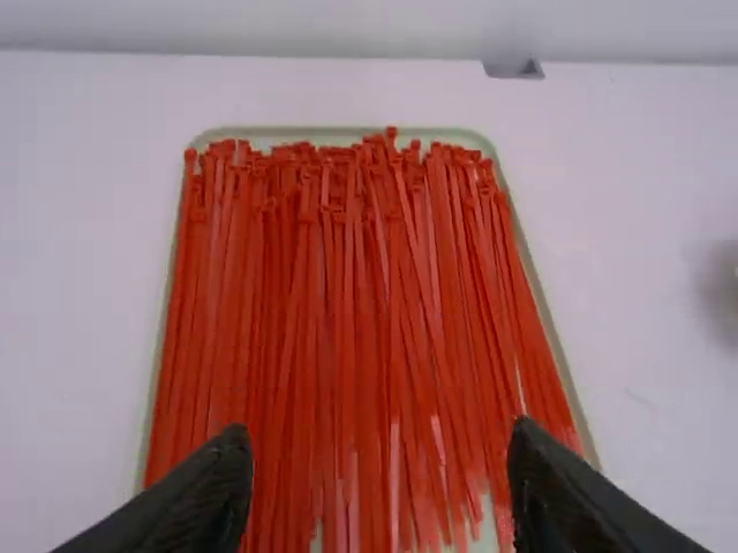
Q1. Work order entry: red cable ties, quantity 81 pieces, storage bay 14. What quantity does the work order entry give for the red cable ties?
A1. 81 pieces

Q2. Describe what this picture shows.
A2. Many long, thin red strips that look like cable ties lie lengthwise in a pale tray on a white surface, with two dark gripper fingers at the bottom edge.

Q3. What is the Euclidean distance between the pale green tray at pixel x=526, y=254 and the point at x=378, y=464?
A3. ~19 cm

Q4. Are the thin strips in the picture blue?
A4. No, the strips are red.

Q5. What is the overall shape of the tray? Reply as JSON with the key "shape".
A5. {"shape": "rectangle with rounded corners"}

